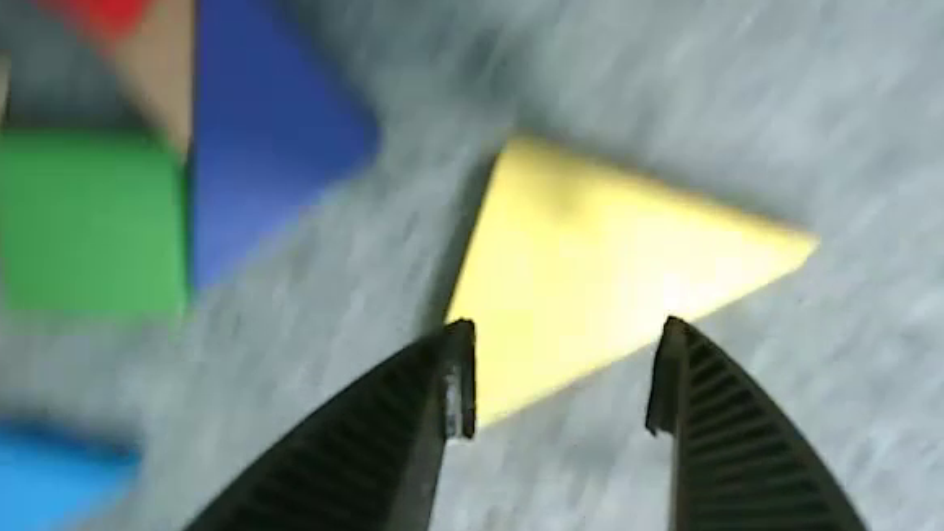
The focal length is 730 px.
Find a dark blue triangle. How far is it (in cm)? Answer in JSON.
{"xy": [284, 131], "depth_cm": 14.3}
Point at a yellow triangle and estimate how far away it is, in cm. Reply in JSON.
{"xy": [584, 253], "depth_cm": 15.7}
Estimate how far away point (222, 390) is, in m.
0.166
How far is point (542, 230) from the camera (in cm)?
15.5
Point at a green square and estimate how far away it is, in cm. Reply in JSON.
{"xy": [85, 204], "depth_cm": 14.5}
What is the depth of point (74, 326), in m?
0.161
